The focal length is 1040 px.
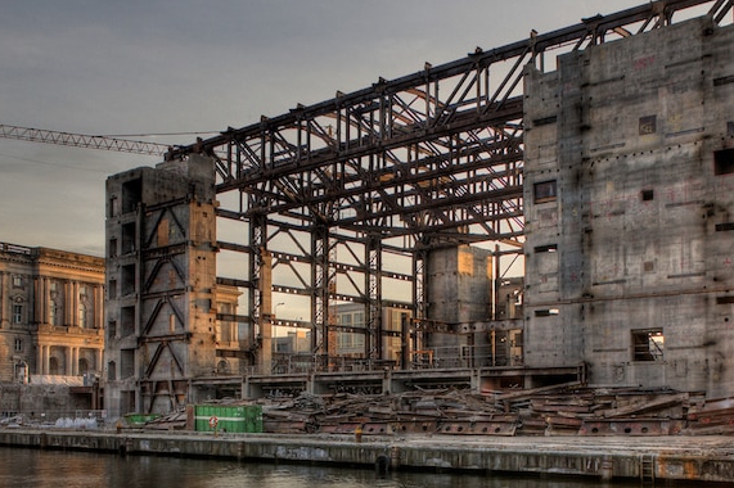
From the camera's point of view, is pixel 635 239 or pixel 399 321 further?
pixel 399 321

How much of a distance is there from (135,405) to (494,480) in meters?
40.3

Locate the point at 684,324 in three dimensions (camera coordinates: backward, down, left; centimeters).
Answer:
(-4250, 330, -1307)

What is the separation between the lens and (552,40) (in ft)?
161

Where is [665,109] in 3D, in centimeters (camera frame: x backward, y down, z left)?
(-4394, -577, -1281)

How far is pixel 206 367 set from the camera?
2554 inches

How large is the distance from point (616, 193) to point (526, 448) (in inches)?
605

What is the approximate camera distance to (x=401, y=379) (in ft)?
175

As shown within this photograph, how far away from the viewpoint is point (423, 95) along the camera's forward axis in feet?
184

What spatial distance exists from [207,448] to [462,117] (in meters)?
20.7

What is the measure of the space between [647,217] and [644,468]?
52.9 feet

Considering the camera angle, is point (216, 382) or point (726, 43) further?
point (216, 382)

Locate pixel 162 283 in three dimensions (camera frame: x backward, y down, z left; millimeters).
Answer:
(-67075, 2493, 13116)

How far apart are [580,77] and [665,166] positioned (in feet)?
19.5

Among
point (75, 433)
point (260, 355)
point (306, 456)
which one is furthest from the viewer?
point (260, 355)

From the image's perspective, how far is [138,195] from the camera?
6854 cm

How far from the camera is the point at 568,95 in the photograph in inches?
1848

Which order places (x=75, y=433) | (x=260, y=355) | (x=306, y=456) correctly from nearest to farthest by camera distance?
(x=306, y=456)
(x=75, y=433)
(x=260, y=355)

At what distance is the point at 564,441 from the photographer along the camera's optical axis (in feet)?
123

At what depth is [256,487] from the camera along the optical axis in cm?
3317

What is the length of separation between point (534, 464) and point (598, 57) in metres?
20.9

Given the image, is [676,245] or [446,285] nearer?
[676,245]

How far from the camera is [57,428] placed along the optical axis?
65.5 meters
